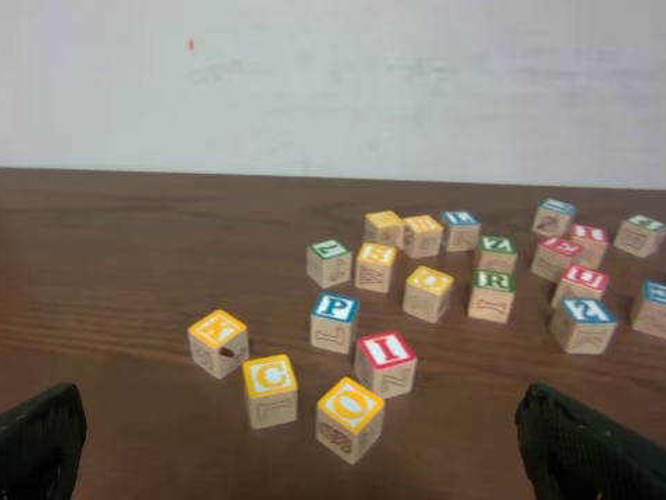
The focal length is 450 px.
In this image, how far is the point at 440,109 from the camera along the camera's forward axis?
0.570m

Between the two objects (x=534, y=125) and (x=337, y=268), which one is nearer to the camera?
(x=337, y=268)

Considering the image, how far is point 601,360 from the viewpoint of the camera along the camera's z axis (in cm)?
34.3

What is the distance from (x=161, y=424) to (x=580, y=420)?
0.260 metres

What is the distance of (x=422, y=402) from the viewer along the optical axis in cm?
30.2

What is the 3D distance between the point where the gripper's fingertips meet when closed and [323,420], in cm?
17.7

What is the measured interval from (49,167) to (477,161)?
601 millimetres

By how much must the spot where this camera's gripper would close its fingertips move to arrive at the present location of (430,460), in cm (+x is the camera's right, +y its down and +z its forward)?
(6.5, 8.9, 17.2)

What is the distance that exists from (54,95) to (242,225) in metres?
0.330

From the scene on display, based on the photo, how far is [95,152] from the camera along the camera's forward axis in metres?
0.606

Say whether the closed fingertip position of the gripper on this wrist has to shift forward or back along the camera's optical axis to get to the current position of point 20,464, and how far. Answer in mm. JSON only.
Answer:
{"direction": "back", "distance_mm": 23}

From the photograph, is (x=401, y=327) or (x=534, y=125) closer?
(x=401, y=327)

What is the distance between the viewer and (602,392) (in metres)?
0.317

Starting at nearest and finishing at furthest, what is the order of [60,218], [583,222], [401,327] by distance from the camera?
[401,327]
[60,218]
[583,222]

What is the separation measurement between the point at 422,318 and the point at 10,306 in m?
0.349

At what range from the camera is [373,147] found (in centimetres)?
59.8

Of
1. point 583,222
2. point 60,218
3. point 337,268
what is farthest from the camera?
point 583,222

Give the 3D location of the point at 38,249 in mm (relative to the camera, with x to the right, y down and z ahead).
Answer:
(-305, -1, 440)

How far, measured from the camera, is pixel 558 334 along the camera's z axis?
0.357 m

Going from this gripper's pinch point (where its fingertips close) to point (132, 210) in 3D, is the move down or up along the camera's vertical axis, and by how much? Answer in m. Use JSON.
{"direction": "up", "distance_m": 0.081}

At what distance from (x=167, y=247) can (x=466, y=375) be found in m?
0.307

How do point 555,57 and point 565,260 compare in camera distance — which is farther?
point 555,57

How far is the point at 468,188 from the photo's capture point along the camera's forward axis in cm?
60.1

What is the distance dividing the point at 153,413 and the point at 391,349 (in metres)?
0.160

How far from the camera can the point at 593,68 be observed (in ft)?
1.786

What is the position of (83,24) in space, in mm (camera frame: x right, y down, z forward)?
(-305, -276, 524)

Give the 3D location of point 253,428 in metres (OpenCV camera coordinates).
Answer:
(-0.050, 0.111, 0.276)
